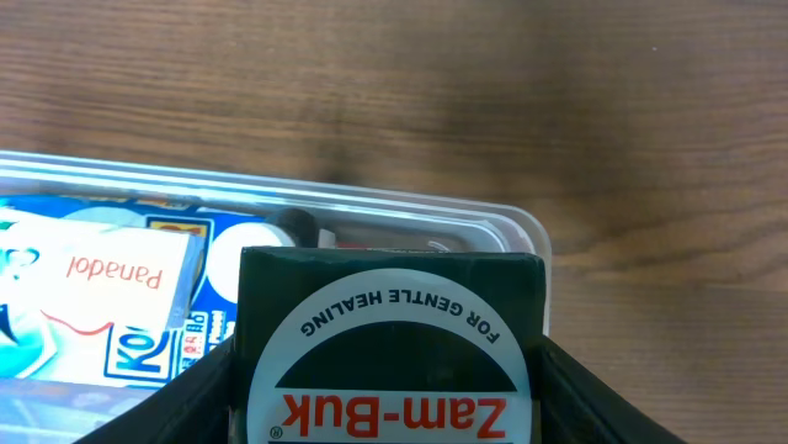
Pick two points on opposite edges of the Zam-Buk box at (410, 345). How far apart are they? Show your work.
Real span ≈ 5.7 cm
Endpoints: (233, 345), (528, 345)
Span in pixels = 528 - 233 = 295 px
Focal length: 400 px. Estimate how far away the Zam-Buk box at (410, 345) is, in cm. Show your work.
Distance from the camera = focal length · real span / span in pixels = 400 · 5.7 / 295 = 7.7 cm
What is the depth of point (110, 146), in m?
0.266
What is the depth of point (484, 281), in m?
0.077
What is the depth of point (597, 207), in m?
0.261
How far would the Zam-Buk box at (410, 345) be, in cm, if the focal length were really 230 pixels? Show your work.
Distance from the camera = focal length · real span / span in pixels = 230 · 5.7 / 295 = 4.4 cm
